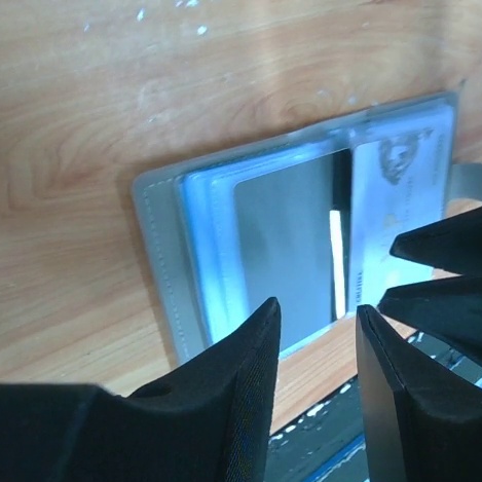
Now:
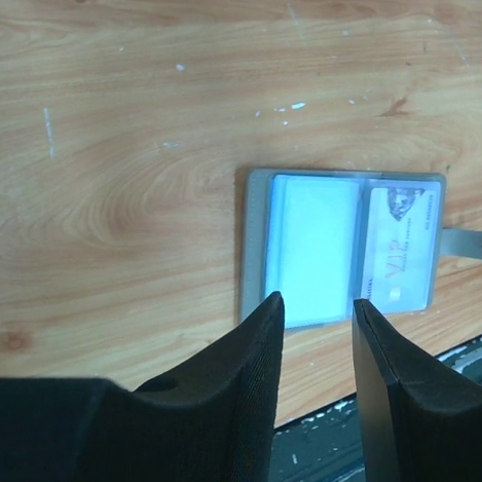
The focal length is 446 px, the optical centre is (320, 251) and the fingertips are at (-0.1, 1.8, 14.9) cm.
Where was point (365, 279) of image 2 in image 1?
[353, 273]
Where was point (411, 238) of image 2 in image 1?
[413, 203]
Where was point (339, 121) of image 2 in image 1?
[302, 20]
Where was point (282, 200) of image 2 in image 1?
[207, 208]
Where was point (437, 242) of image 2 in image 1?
[446, 190]
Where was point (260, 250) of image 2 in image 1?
[184, 270]
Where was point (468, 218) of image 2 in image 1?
[480, 151]
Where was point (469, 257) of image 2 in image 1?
out of view
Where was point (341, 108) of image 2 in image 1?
out of view
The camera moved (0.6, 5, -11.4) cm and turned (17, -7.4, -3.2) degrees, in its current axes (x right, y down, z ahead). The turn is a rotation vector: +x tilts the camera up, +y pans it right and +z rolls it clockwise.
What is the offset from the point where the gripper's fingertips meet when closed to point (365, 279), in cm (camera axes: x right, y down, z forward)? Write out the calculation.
Same point in image 1: (353, 273)
Lens distortion: small
Corrected for the turn = (353, 273) rotated by (-17, 7.4, 3.2) degrees = (411, 417)
Parallax in y = 417 - 279 = 138 px
Pixels from centre = 417 - 251 = 166 px
Depth = (focal length * move down - pixels from centre * move ahead) / parallax = (446 * 5 - 166 * (-11.4)) / 138 = (2230 - (-1892.4)) / 138 = 4122.4 / 138 = 29.9 cm
Right of the camera = (x - centre x) * depth / focal length = (365 - 320) * 29.9 / 446 = 3.0 cm
Down from the camera = (y - centre y) * depth / focal length = (279 - 251) * 29.9 / 446 = 1.9 cm
From the fingertips = (right, down, depth) - fingertips = (3.0, 1.9, 29.9) - (-0.1, 1.8, 14.9) = (3.1, 0.1, 15.0) cm
If I closed now, would that point be between the fingertips? no
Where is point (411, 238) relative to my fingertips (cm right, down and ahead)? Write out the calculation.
Same point in image 1: (413, 203)
Lens distortion: small
Corrected for the turn = (413, 203) rotated by (-17, 7.4, 3.2) degrees = (476, 345)
Parallax in y = 345 - 238 = 107 px
Pixels from centre = 345 - 251 = 94 px
Depth = (focal length * move down - pixels from centre * move ahead) / parallax = (446 * 5 - 94 * (-11.4)) / 107 = (2230 - (-1071.6)) / 107 = 3301.6 / 107 = 30.9 cm
Right of the camera = (x - centre x) * depth / focal length = (411 - 320) * 30.9 / 446 = 6.3 cm
Down from the camera = (y - centre y) * depth / focal length = (238 - 251) * 30.9 / 446 = -0.9 cm
From the fingertips = (right, down, depth) - fingertips = (6.3, -0.9, 30.9) - (-0.1, 1.8, 14.9) = (6.4, -2.7, 16.0) cm
If I closed now, would that point be between the fingertips? no
